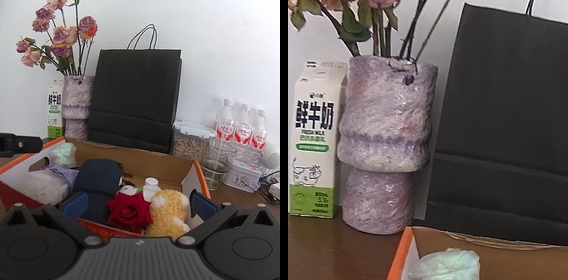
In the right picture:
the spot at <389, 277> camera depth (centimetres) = 24.2
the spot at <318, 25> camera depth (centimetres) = 59.3
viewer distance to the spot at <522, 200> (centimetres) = 44.2
